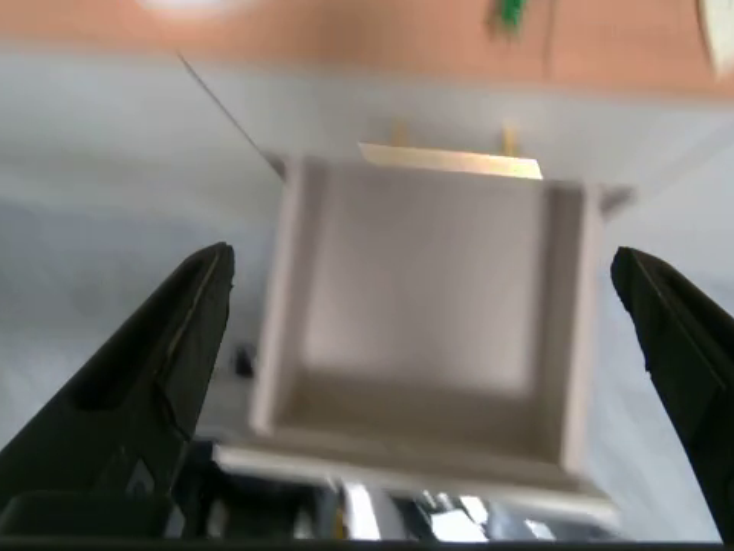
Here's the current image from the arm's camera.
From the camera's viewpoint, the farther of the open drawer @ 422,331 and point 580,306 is the open drawer @ 422,331.
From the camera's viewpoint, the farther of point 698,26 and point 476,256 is point 476,256.
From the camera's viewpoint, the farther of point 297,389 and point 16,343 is point 16,343.
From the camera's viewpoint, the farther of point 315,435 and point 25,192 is point 25,192.
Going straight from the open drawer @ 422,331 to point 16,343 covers 96.3 centimeters.
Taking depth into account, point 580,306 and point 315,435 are 32.4 centimeters apart.
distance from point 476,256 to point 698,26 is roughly 39.4 centimeters
